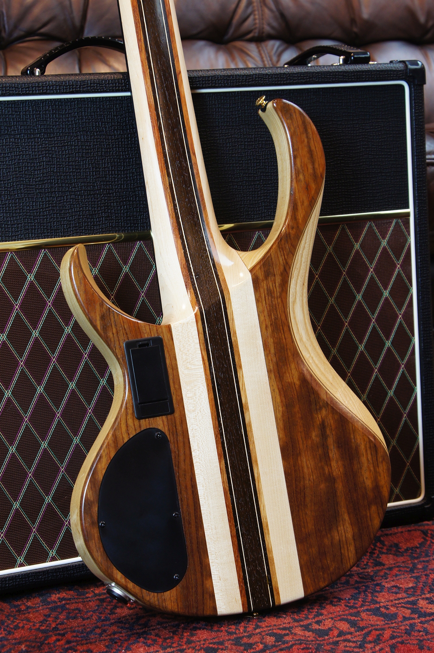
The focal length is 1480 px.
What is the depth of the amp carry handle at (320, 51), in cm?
182.1
